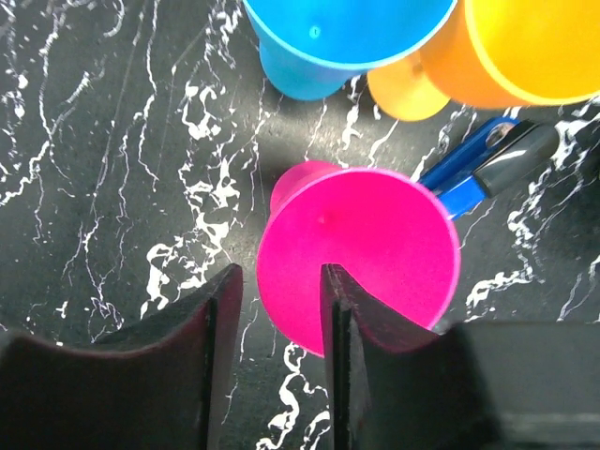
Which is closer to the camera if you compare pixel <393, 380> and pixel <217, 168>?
Pixel <393, 380> is nearer.
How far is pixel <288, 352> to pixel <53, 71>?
Roughly 29.7 centimeters.
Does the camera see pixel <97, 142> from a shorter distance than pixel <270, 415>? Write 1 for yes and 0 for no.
1
